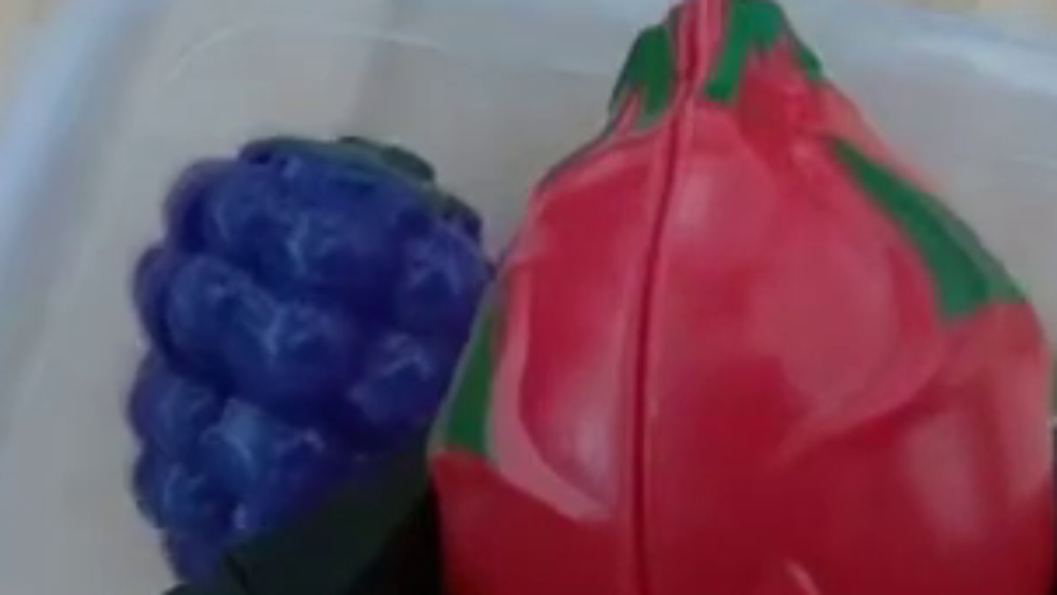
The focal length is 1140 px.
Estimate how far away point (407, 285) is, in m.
0.138
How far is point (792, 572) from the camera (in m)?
0.070
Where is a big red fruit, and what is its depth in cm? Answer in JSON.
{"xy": [743, 470], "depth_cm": 6.9}
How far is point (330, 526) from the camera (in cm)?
8.0
